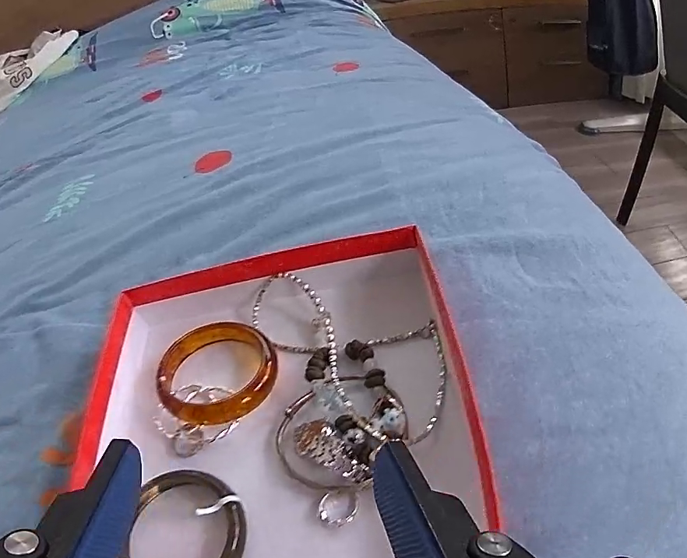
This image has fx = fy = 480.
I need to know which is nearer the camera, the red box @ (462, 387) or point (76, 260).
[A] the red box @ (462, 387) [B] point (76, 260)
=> A
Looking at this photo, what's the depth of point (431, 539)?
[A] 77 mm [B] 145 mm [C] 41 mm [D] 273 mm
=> A
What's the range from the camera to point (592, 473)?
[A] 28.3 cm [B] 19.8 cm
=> B
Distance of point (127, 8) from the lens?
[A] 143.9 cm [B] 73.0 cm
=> A
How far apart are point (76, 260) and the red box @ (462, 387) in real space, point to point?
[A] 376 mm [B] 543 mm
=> A
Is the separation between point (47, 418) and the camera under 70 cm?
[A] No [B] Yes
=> B
